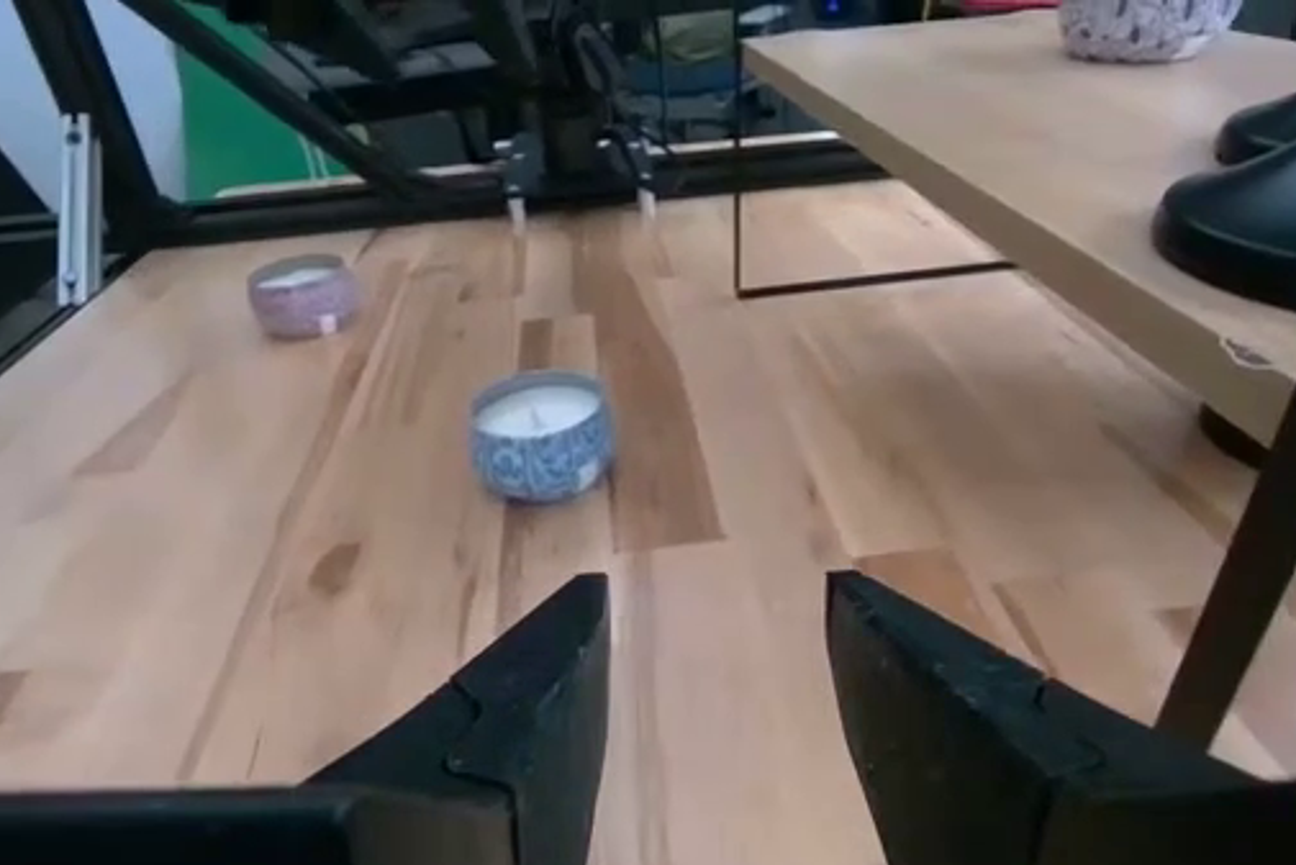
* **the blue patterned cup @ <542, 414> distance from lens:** 35.9 cm
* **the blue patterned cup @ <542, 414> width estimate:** 5.9 cm
